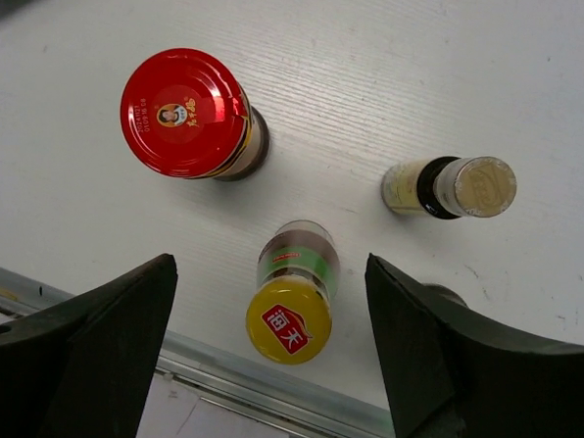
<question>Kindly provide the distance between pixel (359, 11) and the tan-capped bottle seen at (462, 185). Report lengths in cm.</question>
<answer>roughly 21.2 cm</answer>
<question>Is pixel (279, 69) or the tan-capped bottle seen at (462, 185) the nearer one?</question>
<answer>the tan-capped bottle seen at (462, 185)</answer>
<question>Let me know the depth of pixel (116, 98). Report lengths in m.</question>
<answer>roughly 0.331 m</answer>
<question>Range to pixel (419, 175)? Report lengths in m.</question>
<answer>roughly 0.222 m</answer>
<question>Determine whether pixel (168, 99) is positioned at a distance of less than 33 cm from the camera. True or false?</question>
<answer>true</answer>
